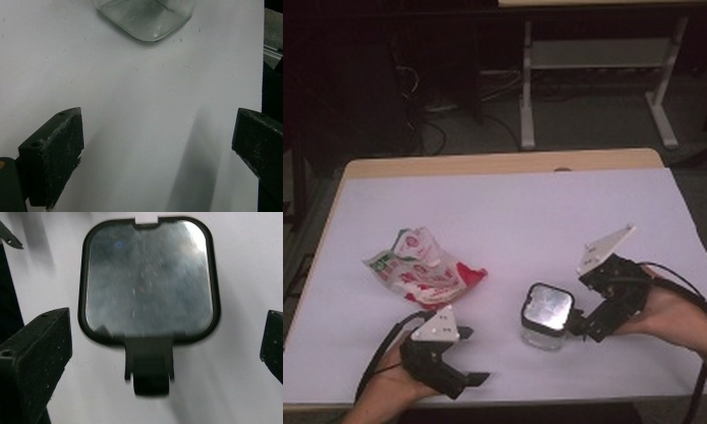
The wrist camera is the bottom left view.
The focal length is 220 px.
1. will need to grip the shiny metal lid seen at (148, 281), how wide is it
roughly 7.7 centimetres
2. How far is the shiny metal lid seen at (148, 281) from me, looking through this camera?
Approximately 12.4 centimetres.
